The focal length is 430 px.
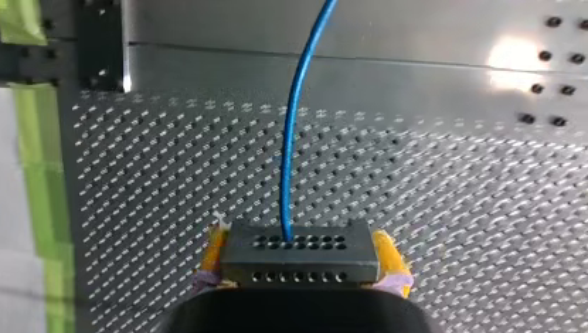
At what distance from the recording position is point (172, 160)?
0.482m

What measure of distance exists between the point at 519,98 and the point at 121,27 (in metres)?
0.405

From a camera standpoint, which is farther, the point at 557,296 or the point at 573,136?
the point at 557,296

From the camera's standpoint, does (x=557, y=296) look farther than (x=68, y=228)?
No

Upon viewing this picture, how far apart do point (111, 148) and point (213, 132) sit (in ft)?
0.395

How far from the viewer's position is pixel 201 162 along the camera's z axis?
47.8cm

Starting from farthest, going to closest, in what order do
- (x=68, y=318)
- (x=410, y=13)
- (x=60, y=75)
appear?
(x=68, y=318), (x=60, y=75), (x=410, y=13)

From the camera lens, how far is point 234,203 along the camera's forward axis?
48.9cm

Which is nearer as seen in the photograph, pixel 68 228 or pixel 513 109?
pixel 513 109

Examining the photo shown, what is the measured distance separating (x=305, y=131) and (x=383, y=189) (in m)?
0.107

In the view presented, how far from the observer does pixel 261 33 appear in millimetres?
432

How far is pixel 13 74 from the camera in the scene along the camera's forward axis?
47.3 centimetres

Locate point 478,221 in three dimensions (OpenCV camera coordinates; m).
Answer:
(0.202, 0.061, 0.467)

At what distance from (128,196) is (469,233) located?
391mm

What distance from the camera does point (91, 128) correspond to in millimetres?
480

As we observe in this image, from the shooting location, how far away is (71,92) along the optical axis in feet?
1.543

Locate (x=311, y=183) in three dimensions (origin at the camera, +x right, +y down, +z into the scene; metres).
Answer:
(0.019, 0.019, 0.473)

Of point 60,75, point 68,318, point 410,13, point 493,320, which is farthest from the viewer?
point 68,318

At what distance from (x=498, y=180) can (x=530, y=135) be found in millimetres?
55

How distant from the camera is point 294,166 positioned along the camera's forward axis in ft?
1.538

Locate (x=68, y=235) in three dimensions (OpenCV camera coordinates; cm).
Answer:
(-27.6, 8.5, 52.4)

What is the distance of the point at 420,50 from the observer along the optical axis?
421mm

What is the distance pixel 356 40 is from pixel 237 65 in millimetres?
123
